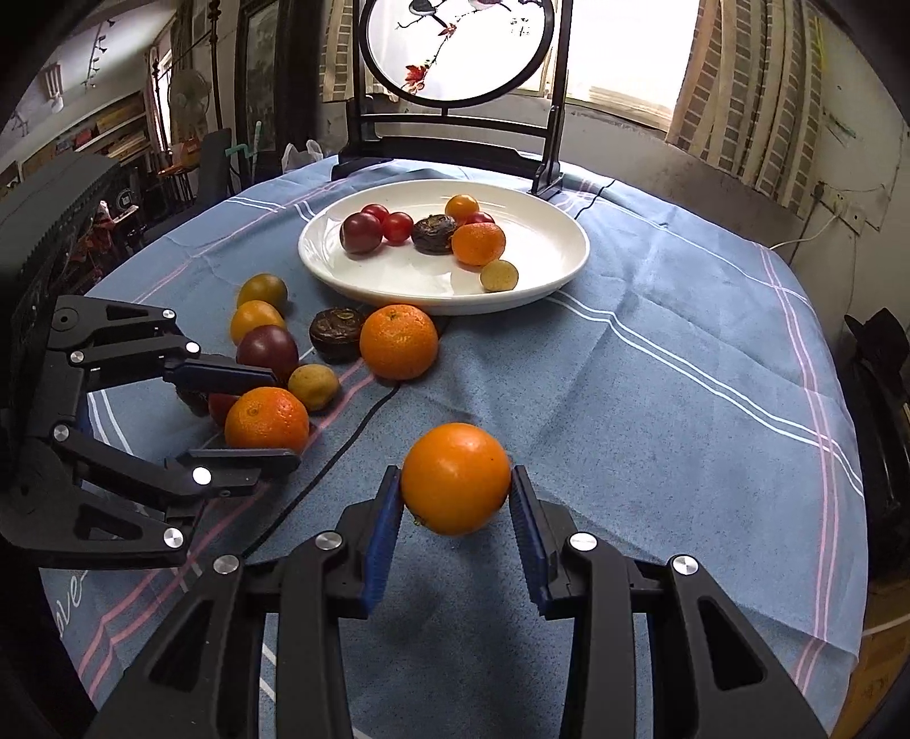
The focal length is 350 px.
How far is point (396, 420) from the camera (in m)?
0.19
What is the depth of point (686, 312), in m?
0.28
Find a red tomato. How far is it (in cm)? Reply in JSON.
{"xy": [396, 227], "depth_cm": 29.1}
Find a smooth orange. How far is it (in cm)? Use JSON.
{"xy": [267, 416], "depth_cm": 13.9}
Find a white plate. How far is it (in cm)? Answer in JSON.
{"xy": [547, 247], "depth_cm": 30.4}
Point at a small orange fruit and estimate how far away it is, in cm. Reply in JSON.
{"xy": [456, 476], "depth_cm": 10.6}
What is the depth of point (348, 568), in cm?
7.2
